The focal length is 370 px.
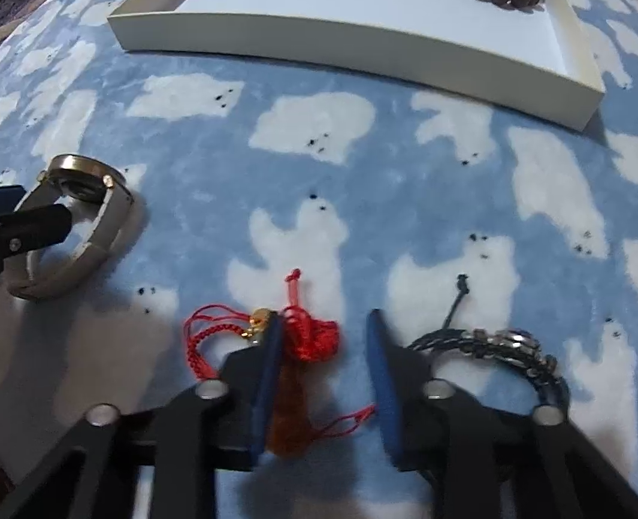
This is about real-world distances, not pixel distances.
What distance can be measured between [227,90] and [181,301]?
0.123 meters

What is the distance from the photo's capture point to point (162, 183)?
0.554ft

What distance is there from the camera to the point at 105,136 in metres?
0.187

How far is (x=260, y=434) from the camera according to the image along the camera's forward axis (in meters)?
0.074

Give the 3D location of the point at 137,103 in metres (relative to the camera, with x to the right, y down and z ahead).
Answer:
(-0.114, -0.095, 0.195)

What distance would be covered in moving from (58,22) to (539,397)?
0.517 metres

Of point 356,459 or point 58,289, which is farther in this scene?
point 58,289

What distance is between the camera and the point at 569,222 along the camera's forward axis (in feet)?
0.483

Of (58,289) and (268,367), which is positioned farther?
(58,289)

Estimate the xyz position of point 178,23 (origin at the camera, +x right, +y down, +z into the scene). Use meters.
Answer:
(-0.091, -0.148, 0.188)

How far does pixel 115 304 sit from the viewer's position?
146 mm

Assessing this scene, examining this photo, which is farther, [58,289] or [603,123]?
[603,123]

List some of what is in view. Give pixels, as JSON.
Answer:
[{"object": "dark braided bracelet", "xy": [500, 351]}, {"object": "red knotted cord charm", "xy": [308, 340]}]

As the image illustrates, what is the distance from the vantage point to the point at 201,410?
0.240ft

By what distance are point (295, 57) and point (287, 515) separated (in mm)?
226

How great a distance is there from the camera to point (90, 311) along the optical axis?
5.69 inches

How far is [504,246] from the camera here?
0.477ft

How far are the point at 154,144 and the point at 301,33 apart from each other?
0.101m
